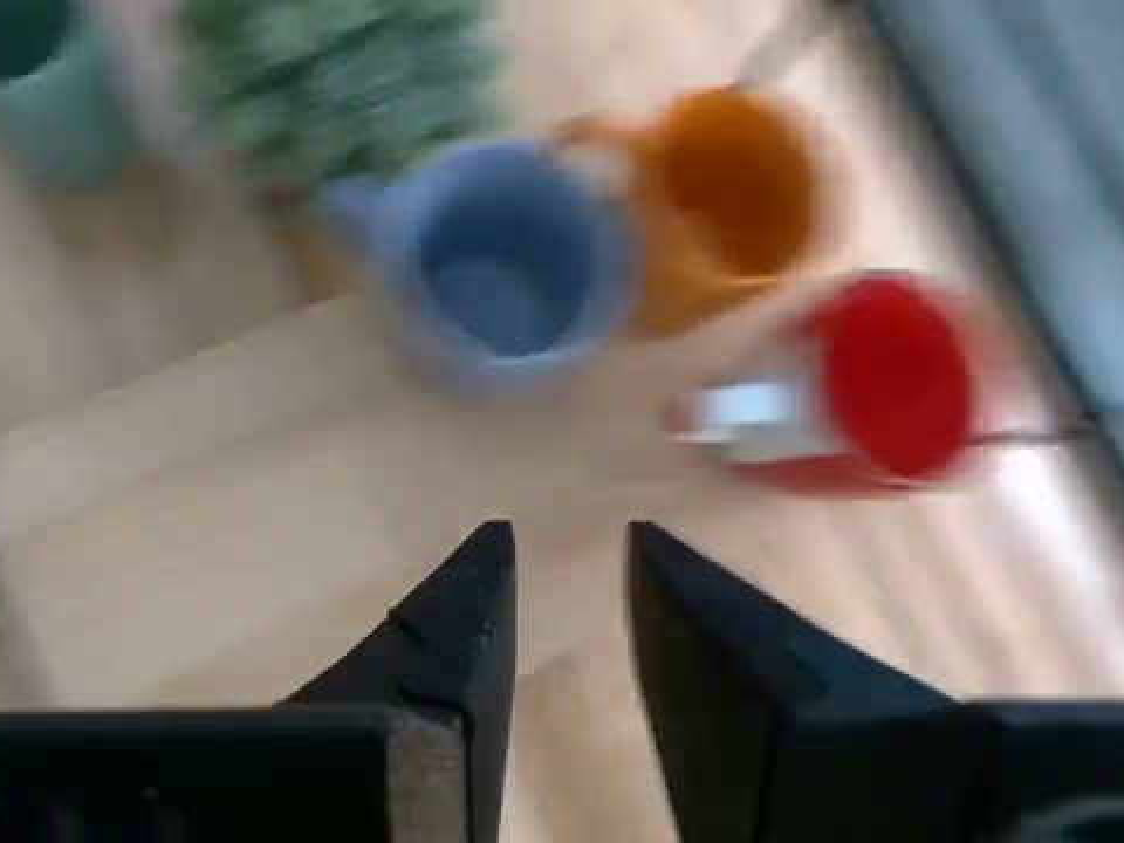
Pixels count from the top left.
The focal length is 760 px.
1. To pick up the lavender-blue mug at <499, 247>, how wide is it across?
Approx. 9.0 cm.
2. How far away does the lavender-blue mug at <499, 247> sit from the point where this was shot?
Approx. 35.2 cm.
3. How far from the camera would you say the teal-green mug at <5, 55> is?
Approx. 34.6 cm.
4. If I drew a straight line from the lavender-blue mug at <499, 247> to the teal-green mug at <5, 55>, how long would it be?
Approx. 24.3 cm.
